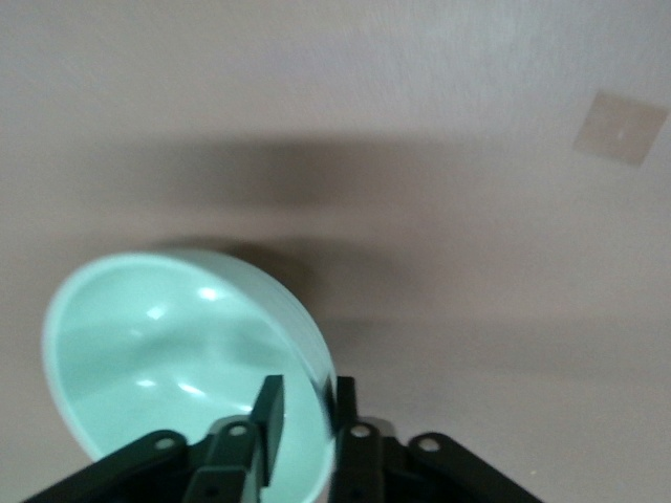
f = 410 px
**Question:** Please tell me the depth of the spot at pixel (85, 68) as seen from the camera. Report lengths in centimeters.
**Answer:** 18.0

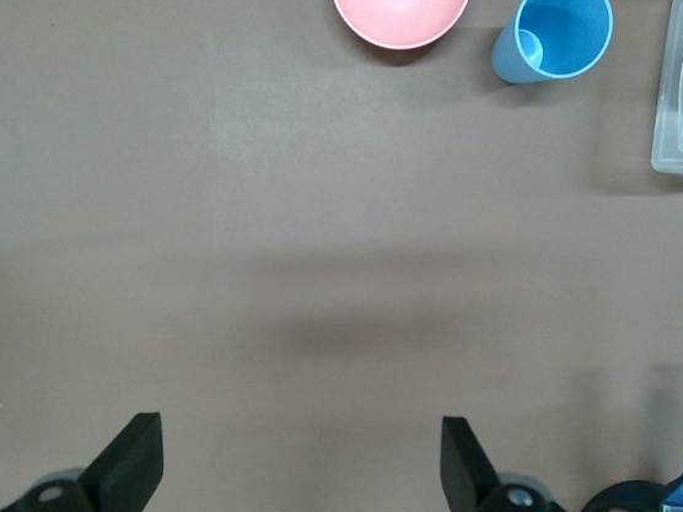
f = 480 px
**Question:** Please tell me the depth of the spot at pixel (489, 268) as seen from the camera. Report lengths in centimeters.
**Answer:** 54.4

